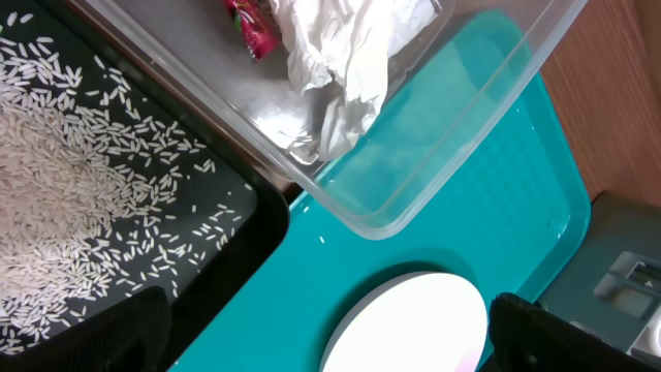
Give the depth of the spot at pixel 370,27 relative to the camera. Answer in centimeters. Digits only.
18.2
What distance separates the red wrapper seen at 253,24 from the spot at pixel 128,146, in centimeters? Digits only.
10.5
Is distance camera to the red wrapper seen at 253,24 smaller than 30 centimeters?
yes
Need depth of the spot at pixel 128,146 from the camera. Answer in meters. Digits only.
0.196
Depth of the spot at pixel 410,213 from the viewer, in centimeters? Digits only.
15.5
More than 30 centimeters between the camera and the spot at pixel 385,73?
no
